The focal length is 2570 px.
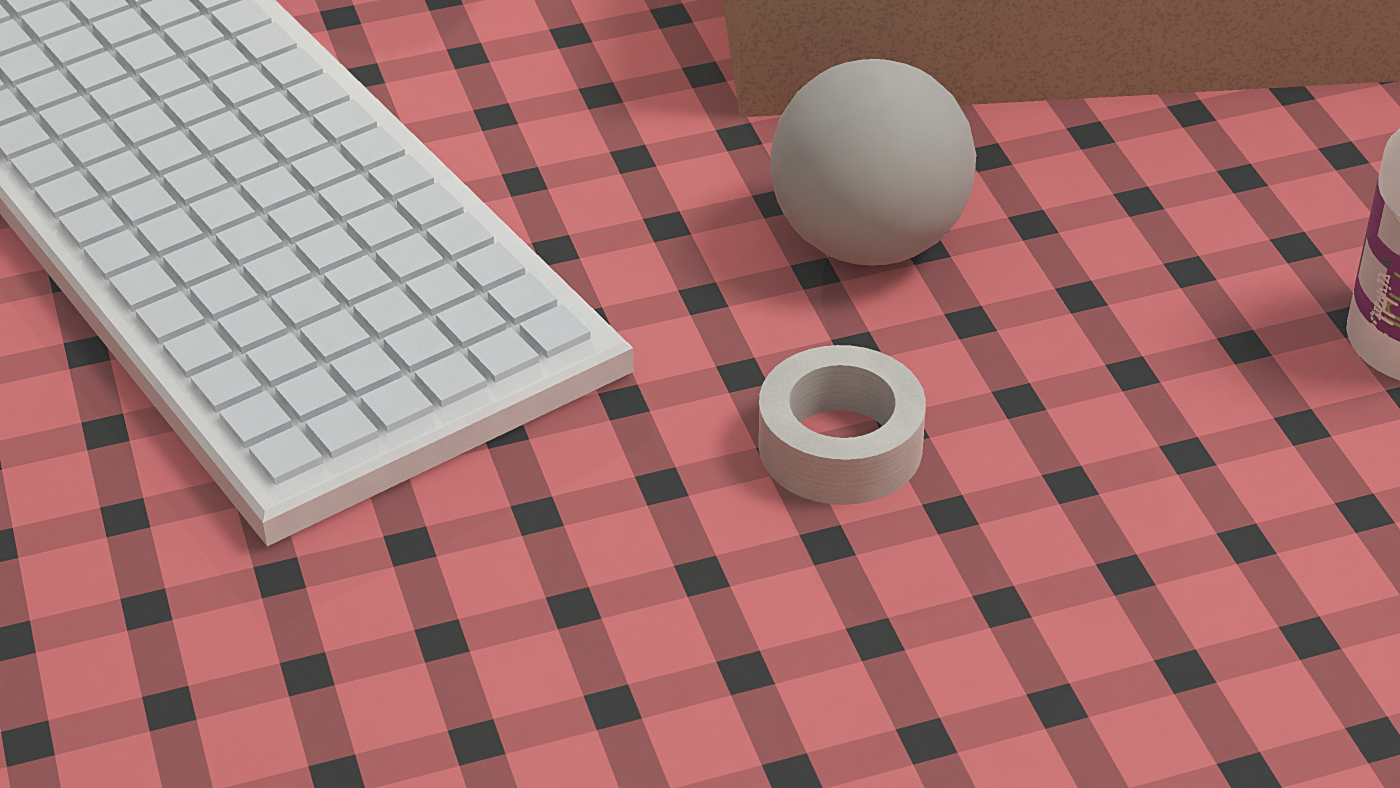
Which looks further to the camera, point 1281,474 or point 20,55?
point 20,55

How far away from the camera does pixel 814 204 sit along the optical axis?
81.2 cm

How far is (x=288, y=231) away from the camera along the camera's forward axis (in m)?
0.837

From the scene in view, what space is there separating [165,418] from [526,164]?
167 millimetres

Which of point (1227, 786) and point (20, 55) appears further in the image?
point (20, 55)

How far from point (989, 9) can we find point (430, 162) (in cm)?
19.9

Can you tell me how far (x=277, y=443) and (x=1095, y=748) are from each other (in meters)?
0.256

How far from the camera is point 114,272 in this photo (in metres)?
0.824

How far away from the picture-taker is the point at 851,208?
0.807m

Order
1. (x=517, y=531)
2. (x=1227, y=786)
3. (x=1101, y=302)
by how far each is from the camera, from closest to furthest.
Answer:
(x=1227, y=786), (x=517, y=531), (x=1101, y=302)

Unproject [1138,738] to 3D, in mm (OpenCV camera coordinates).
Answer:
(120, 94, 701)

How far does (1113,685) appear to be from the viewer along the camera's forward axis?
71.5cm

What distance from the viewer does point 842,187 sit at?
2.640 ft

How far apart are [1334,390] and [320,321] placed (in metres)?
0.318

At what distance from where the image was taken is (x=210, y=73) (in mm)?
901

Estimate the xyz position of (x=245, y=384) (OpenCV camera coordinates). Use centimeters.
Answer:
(-13.9, -0.3, 78.3)

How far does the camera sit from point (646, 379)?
0.808 m

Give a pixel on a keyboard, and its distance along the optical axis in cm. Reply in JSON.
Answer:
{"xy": [276, 252], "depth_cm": 82.9}
